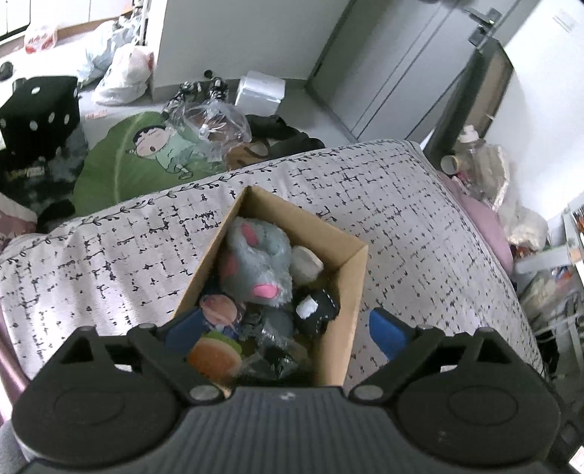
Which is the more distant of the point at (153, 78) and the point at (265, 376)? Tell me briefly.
I'd go with the point at (153, 78).

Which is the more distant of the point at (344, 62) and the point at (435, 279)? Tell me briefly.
I'd go with the point at (344, 62).

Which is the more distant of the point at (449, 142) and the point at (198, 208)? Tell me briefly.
I'd go with the point at (449, 142).

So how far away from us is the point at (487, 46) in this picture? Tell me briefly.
Depth: 489mm.

